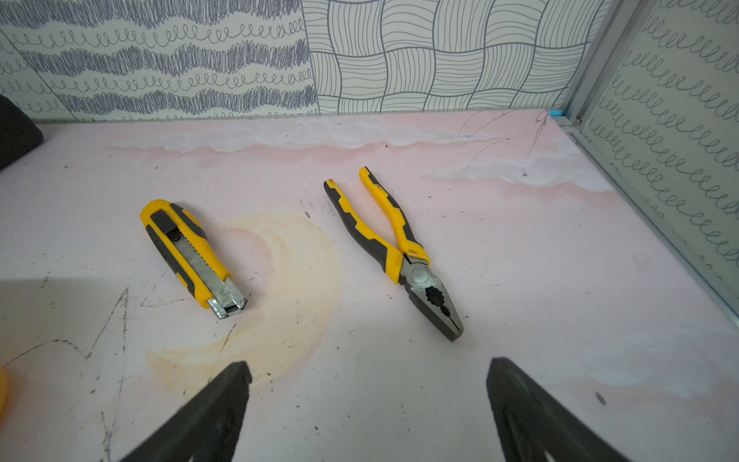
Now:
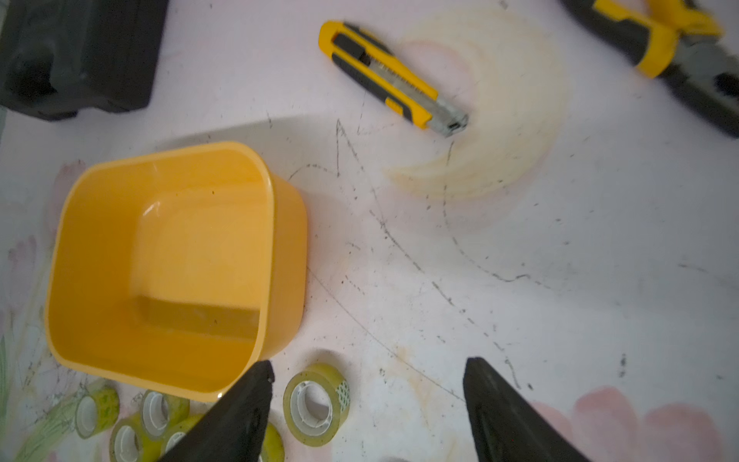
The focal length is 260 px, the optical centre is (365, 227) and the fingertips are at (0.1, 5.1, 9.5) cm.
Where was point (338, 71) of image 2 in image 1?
[149, 241]
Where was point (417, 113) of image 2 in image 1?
[200, 291]
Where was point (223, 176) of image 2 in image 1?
out of view
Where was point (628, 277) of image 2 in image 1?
out of view
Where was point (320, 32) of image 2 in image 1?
[146, 206]
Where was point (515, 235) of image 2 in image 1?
[269, 450]
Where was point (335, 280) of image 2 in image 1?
out of view
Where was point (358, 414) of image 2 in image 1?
out of view
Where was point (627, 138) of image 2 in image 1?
[382, 333]
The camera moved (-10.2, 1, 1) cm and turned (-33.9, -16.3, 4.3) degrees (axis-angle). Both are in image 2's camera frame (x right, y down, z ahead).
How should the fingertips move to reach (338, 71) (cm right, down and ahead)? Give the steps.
Match in image 1: (149, 241)
Lens distortion: small
Corrected for the turn = (149, 241) rotated by (33.9, 16.3, -4.3) degrees = (231, 98)
Disparity in x = 231 - 338 = -107 px
Pixels from centre = 231 - 365 = -134 px
Depth = (focal length * move right - pixels from centre * move ahead) / disparity = (260 * (-10.2) - (-134) * 1) / (-107) = (-2652 - (-134)) / (-107) = -2518 / (-107) = 23.5 cm
Right of the camera ~ -2.4 cm
Down from the camera ~ -13.1 cm
From the fingertips = (right, down, depth) - fingertips = (-2.4, -13.1, 23.5) - (0.1, 5.1, 9.5) = (-2.5, -18.2, 14.0) cm
Between the fingers? no
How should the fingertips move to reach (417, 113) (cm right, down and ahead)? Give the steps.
Match in image 1: (200, 291)
Lens distortion: small
Corrected for the turn = (200, 291) rotated by (33.9, 16.3, -4.3) degrees = (288, 142)
Disparity in x = 288 - 417 = -129 px
Pixels from centre = 288 - 365 = -77 px
Depth = (focal length * move right - pixels from centre * move ahead) / disparity = (260 * (-10.2) - (-77) * 1) / (-129) = (-2652 - (-77)) / (-129) = -2575 / (-129) = 20.0 cm
Right of the camera ~ 4.0 cm
Down from the camera ~ -8.1 cm
From the fingertips = (right, down, depth) - fingertips = (4.0, -8.1, 20.0) - (0.1, 5.1, 9.5) = (3.9, -13.2, 10.5) cm
Between the fingers? no
